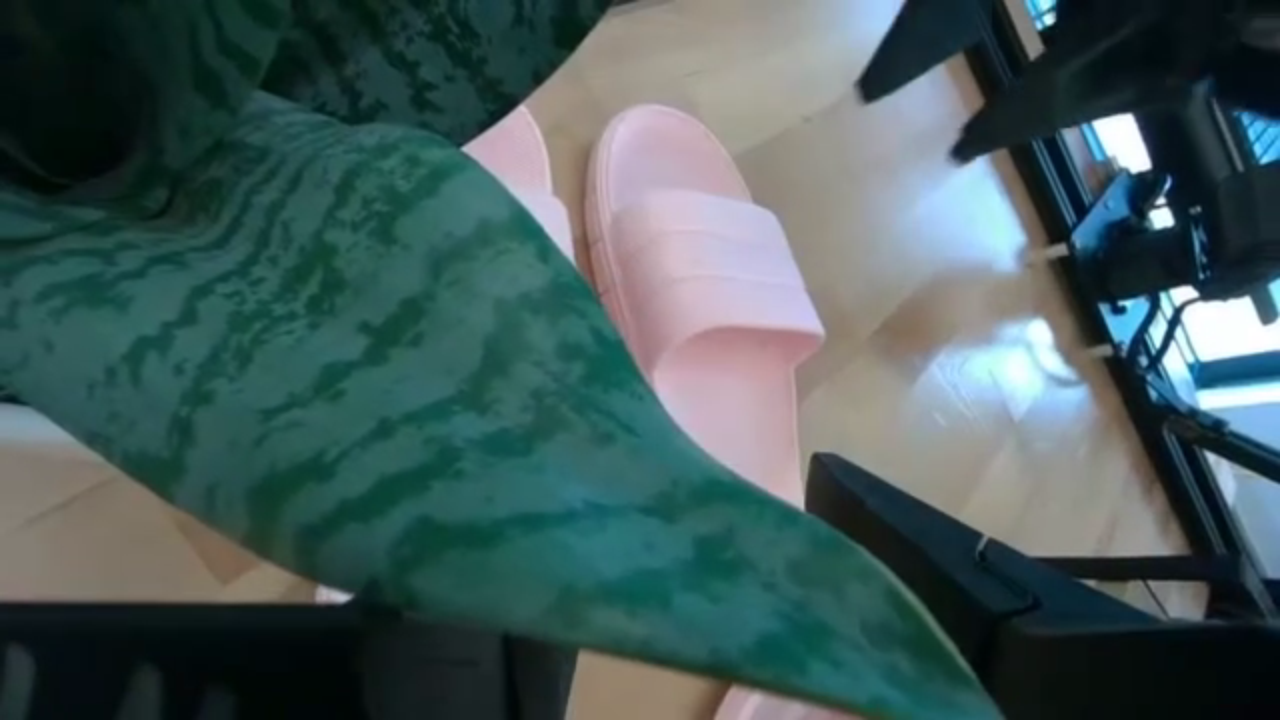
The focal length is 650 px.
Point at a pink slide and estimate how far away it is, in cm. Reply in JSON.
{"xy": [701, 283], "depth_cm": 27.0}
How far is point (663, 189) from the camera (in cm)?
32.2
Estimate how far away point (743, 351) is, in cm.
30.8
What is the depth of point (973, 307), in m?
0.50
